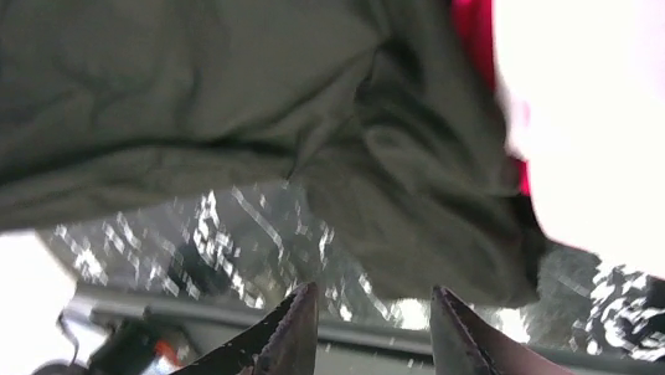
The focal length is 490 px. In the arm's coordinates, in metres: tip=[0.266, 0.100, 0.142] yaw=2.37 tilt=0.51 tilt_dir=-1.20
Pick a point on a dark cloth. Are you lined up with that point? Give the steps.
Dark cloth: at (161, 63)
Where the gripper would land: (472, 153)
Error right in the image ≈ -0.224 m
Error up in the image ≈ -0.002 m
Image right, in the arm's axes = (cos(yaw), sin(yaw)) = (cos(2.37), sin(2.37)) = (-0.717, 0.697)
Image up, in the arm's axes = (-sin(yaw), cos(yaw)) = (-0.697, -0.717)
Move = error right × image right + error up × image up = -0.224 × (-0.717, 0.697) + (-0.002) × (-0.697, -0.717) = (0.162, -0.155) m
New position = tip + move = (0.266, 0.100) + (0.162, -0.155) = (0.428, -0.055) m
Distance to move = √(0.162² + (-0.155)²) = 0.224 m
Lined up (within 0.02 m)? 0.224 ≥ 0.02, so no
